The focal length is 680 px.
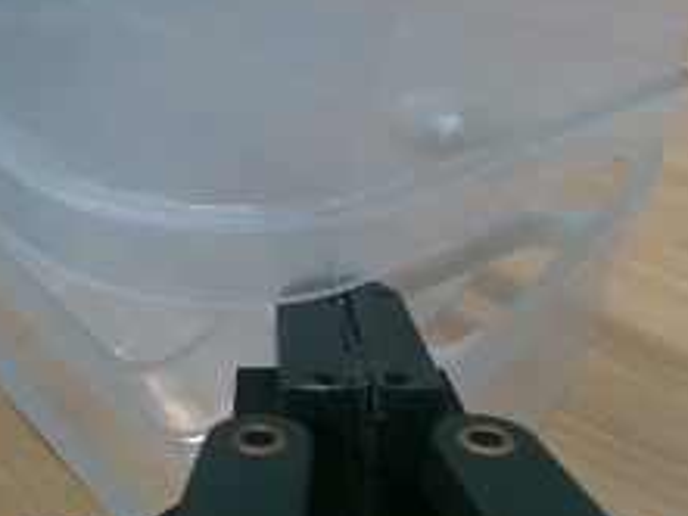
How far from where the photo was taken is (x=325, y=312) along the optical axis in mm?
107

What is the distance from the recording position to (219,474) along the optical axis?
66mm

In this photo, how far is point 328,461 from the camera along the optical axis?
3.25 inches

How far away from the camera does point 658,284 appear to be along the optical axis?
0.294 m

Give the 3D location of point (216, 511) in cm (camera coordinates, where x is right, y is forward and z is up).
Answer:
(-1.2, 6.1, -2.3)

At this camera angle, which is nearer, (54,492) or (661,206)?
(54,492)

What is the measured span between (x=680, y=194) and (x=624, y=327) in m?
0.087

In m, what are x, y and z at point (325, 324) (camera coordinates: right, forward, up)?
(-0.003, 0.100, -0.010)

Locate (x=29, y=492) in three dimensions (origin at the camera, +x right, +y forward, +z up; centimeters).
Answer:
(-12.5, 25.4, -9.4)

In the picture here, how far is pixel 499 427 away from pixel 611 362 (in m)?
0.211

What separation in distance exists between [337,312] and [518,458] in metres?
0.043

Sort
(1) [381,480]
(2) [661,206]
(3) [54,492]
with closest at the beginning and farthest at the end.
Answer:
(1) [381,480], (3) [54,492], (2) [661,206]

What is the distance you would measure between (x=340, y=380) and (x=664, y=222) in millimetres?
275

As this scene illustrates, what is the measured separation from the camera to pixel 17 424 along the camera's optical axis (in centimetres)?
27.8

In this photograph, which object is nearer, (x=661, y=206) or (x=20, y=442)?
(x=20, y=442)

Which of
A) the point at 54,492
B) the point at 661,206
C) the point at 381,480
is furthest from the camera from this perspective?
the point at 661,206

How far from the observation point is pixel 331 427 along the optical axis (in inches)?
3.25

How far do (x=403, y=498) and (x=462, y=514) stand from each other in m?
0.019

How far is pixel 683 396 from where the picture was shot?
10.08 inches

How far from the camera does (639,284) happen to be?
29.5cm

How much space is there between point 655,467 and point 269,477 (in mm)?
212

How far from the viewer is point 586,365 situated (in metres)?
0.267

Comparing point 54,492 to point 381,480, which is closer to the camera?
point 381,480
